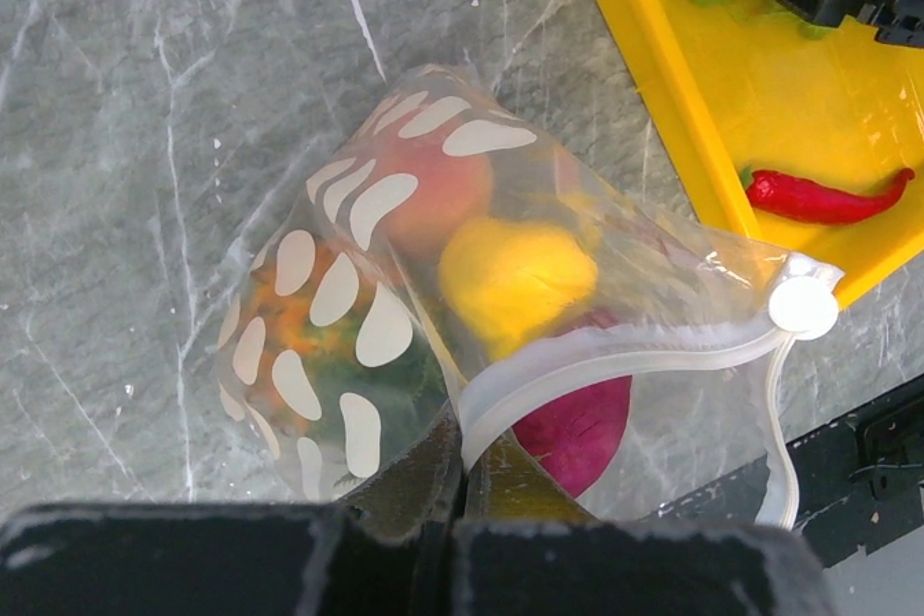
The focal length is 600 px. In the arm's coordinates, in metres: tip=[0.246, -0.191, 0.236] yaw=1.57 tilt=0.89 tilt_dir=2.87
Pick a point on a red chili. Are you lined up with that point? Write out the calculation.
Red chili: at (788, 195)
Spot straight below the gripper: (376, 344)
Error right in the picture ≈ 0.277 m
Error up in the picture ≈ 0.104 m
Picture right, in the arm's axes = (cos(yaw), sin(yaw)) = (cos(1.57), sin(1.57)) = (0.001, 1.000)
Picture up, in the arm's axes = (-sin(yaw), cos(yaw)) = (-1.000, 0.001)
Move = error right * picture right + error up * picture up = 0.277 * (0.001, 1.000) + 0.104 * (-1.000, 0.001) = (-0.104, 0.277) m
Target = tip + move = (0.246, -0.191) + (-0.104, 0.277) = (0.142, 0.086) m
Length of the move = sqrt((-0.104)^2 + 0.277^2) = 0.296 m
Lined up (within 0.02 m)? 0.296 >= 0.02, so no
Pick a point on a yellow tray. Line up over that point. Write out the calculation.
Yellow tray: at (836, 109)
Spot straight below the gripper: (376, 344)
Error right in the picture ≈ 0.336 m
Error up in the picture ≈ 0.175 m
Picture right, in the arm's axes = (cos(yaw), sin(yaw)) = (cos(1.57), sin(1.57)) = (0.001, 1.000)
Picture up, in the arm's axes = (-sin(yaw), cos(yaw)) = (-1.000, 0.001)
Move = error right * picture right + error up * picture up = 0.336 * (0.001, 1.000) + 0.175 * (-1.000, 0.001) = (-0.175, 0.336) m
Target = tip + move = (0.246, -0.191) + (-0.175, 0.336) = (0.071, 0.145) m
Length of the move = sqrt((-0.175)^2 + 0.336^2) = 0.379 m
Already lined up (within 0.02 m)? 0.379 >= 0.02, so no
